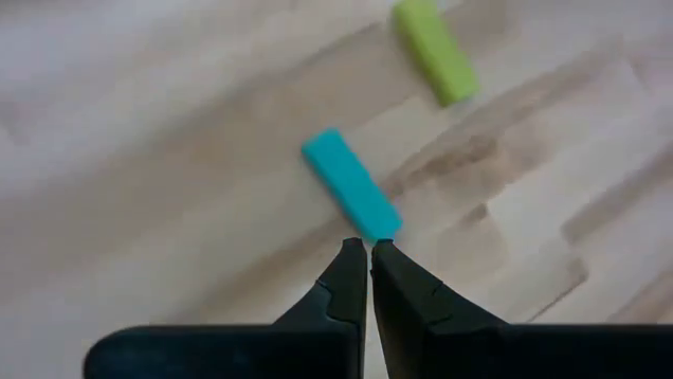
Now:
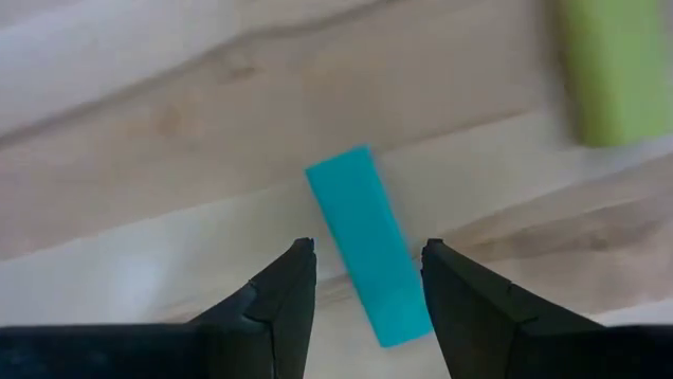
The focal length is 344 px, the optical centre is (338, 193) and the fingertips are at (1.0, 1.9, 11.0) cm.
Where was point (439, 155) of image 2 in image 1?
[373, 129]
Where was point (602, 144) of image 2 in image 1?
[452, 102]
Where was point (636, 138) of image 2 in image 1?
[464, 94]
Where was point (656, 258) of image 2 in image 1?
[503, 159]
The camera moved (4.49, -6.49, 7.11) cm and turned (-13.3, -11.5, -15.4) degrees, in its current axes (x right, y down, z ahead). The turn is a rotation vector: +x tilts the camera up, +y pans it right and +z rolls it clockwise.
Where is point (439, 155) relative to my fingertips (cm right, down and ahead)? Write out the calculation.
Same point in image 1: (373, 129)
Lens distortion: small
With the camera's turn undone = (373, 129) rotated by (13.3, 11.5, 15.4) degrees = (480, 60)
Parallax in y = 60 − 155 = -95 px
Pixels from centre = 60 − 193 = -133 px
Depth = (focal length × move down − pixels from centre × move ahead) ÷ parallax = (344 × (-6.49) − (-133) × 7.11) ÷ (-95) = (-2232.56 − (-945.63)) ÷ (-95) = -1286.93 ÷ (-95) = 13.5 cm
Right of the camera = (x − centre x) × depth ÷ focal length = (439 − 338) × 13.5 ÷ 344 = 4.0 cm
Down from the camera = (y − centre y) × depth ÷ focal length = (155 − 193) × 13.5 ÷ 344 = -1.5 cm
Offset = (right, down, depth) − fingertips = (4.0, -1.5, 13.5) − (1.0, 1.9, 11.0) = (3.0, -3.4, 2.5) cm
Would the fingertips close on that exact spot? no
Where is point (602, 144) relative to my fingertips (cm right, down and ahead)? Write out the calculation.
Same point in image 1: (452, 102)
Lens distortion: small
With the camera's turn undone = (452, 102) rotated by (13.3, 11.5, 15.4) degrees = (587, 47)
Parallax in y = 47 − 144 = -97 px
Pixels from centre = 47 − 193 = -146 px
Depth = (focal length × move down − pixels from centre × move ahead) ÷ parallax = (344 × (-6.49) − (-146) × 7.11) ÷ (-97) = (-2232.56 − (-1038.06)) ÷ (-97) = -1194.5 ÷ (-97) = 12.3 cm
Right of the camera ≈ 9.6 cm
Down from the camera ≈ -1.8 cm
Offset = (right, down, depth) − fingertips = (9.6, -1.8, 12.3) − (1.0, 1.9, 11.0) = (8.6, -3.7, 1.3) cm
Would the fingertips close on that exact spot? no
